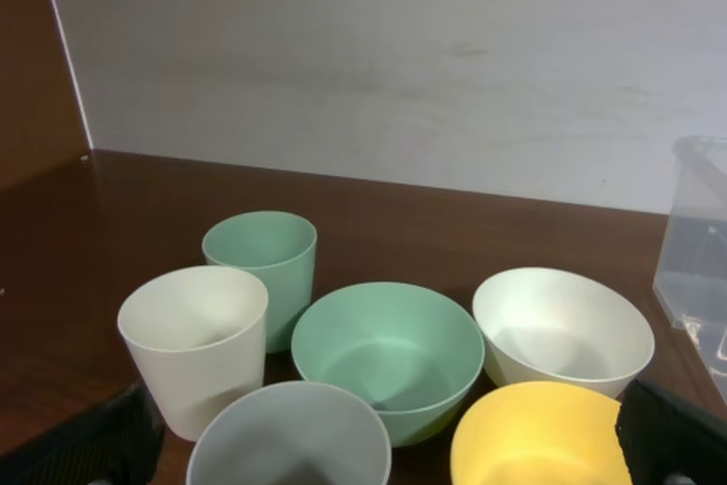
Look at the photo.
### Suppose a lens blur is added that grows stronger with distance from the camera. Which of the grey cup near (291, 446) or the green cup near (261, 242) would be more blurred?
the green cup

### With focus locked on the grey cup near (291, 446), does the green cup near (261, 242) sit behind the focus or in front of the focus?
behind the focus

